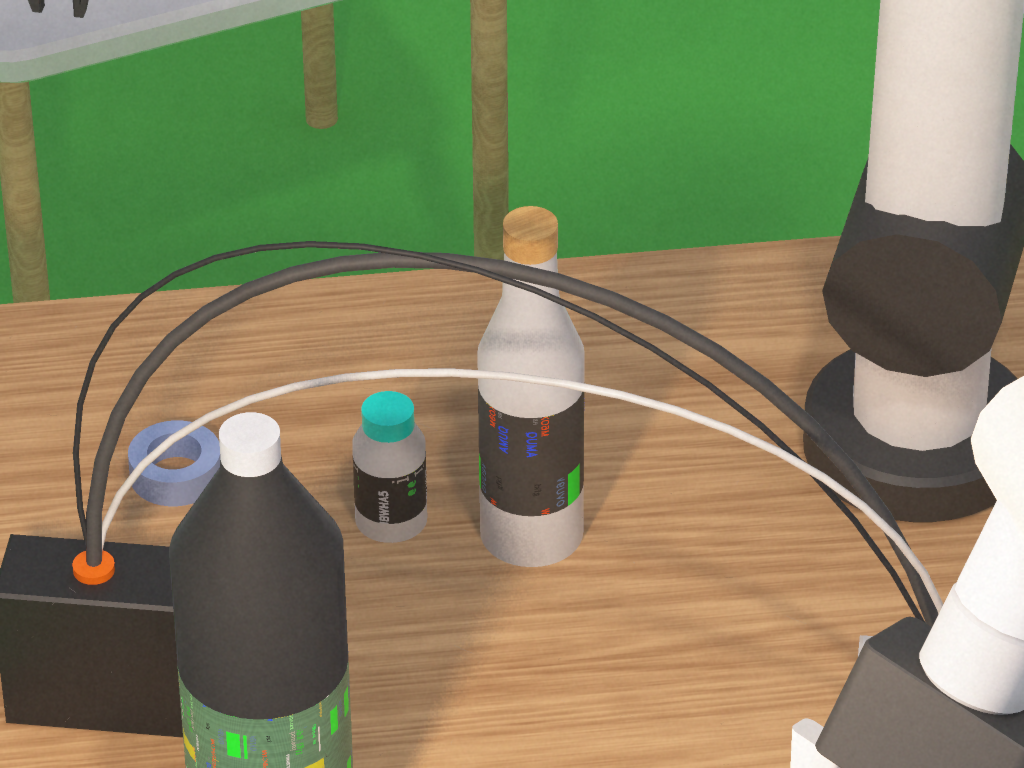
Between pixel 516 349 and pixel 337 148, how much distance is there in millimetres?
1422

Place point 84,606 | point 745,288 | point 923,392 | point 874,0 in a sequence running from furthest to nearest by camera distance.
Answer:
point 874,0
point 745,288
point 923,392
point 84,606

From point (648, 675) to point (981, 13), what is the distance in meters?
0.419

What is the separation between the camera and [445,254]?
2327 millimetres

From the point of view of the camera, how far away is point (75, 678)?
243.6cm

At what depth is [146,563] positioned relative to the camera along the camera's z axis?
2419mm

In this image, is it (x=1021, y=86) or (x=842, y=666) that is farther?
(x=1021, y=86)

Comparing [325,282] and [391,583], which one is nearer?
[391,583]

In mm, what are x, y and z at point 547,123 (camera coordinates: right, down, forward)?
(31, -228, 3889)

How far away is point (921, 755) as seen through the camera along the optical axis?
77.61 inches

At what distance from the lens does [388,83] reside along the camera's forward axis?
393.4cm

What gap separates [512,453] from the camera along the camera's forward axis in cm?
250.5

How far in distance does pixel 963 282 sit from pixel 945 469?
5.72 inches

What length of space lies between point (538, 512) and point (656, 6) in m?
1.546

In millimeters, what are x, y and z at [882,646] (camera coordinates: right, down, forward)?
(165, 117, 1979)

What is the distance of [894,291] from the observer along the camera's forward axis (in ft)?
8.161

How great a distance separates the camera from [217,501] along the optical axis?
219.7 cm

